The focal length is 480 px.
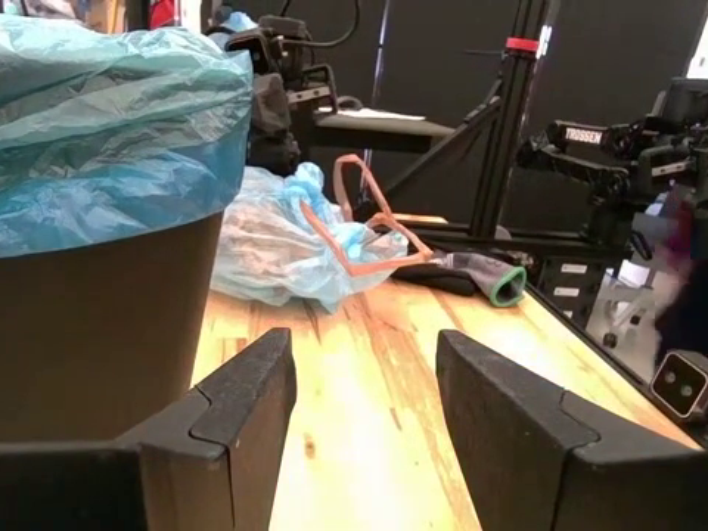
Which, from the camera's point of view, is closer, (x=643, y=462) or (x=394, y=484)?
(x=643, y=462)

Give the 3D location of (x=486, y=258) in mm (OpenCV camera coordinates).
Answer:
(171, -8, 633)

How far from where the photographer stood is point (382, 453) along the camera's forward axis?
12.84 inches

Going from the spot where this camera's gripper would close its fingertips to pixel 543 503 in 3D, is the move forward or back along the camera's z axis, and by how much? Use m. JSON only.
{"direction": "back", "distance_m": 0.043}

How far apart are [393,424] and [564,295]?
0.68m

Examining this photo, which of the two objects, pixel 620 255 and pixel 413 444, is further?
pixel 620 255

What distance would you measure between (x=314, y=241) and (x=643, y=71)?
2.79m

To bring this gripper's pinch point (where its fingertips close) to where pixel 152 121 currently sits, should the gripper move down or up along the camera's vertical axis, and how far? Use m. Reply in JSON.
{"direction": "up", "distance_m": 0.066}

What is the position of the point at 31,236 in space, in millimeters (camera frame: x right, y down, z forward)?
(-93, -8, 132)

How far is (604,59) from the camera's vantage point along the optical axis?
2.55 meters

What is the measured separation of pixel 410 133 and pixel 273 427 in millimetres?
1279

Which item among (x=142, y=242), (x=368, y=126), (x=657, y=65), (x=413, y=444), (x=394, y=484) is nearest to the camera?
(x=142, y=242)

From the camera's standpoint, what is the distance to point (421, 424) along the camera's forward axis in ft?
1.18

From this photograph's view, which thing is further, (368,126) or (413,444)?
(368,126)

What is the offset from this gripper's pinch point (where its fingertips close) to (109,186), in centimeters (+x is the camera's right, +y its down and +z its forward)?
(-7.8, -4.4, 3.0)

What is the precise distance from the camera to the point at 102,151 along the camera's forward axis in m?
0.14

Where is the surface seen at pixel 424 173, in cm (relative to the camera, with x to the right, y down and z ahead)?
(11.3, -15.0, 79.0)

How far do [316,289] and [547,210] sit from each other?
65.3cm

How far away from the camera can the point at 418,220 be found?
873 mm

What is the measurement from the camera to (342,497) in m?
0.29

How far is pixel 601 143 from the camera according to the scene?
79.2 cm

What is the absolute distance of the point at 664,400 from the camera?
42.4cm

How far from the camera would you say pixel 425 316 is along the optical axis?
1.734 ft

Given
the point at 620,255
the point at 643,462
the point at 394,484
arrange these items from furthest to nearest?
1. the point at 620,255
2. the point at 394,484
3. the point at 643,462

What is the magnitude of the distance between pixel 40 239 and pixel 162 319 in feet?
0.22

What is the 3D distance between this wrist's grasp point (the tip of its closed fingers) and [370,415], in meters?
0.27

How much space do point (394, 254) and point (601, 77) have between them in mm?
2594
